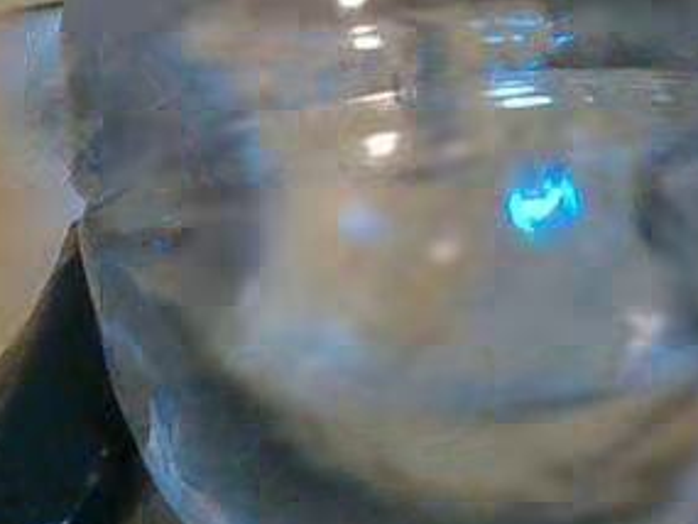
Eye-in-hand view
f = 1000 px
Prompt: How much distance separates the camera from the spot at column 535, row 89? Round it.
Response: 3 in

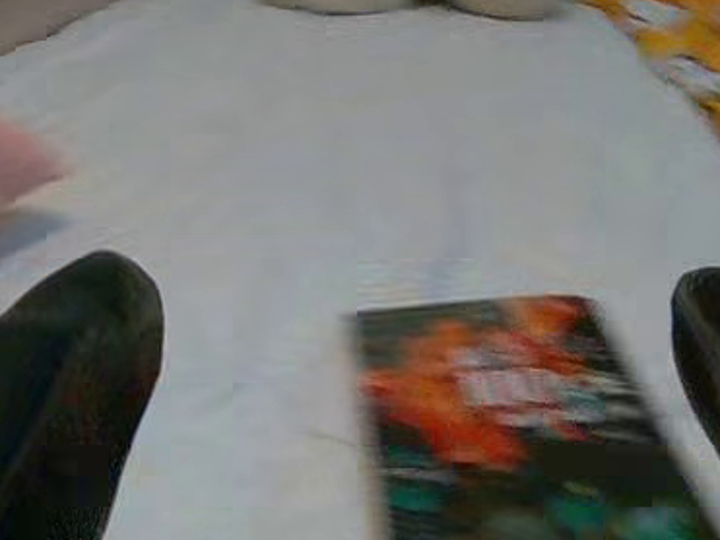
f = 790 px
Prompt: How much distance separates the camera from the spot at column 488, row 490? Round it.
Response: 13 in

